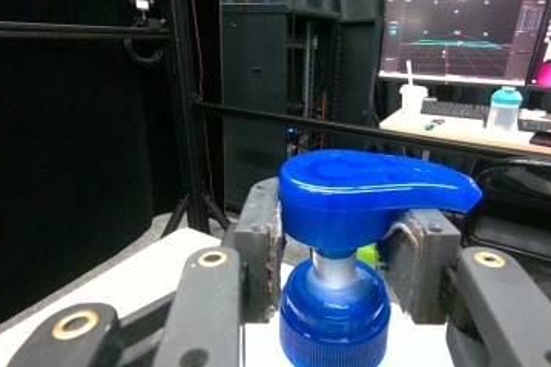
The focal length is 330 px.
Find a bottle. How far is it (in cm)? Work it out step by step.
Position in the image: (505, 97)
Opposite edges: (500, 129), (508, 86)
Span in pixels = sqrt((508 - 500)**2 + (129 - 86)**2) = 44 px
Real span ~ 13.5 cm
Depth = focal length * real span / span in pixels = 330 * 13.5 / 44 = 101.2 cm
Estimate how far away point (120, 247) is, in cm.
155.7
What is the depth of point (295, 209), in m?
0.087
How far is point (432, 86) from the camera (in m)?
1.590
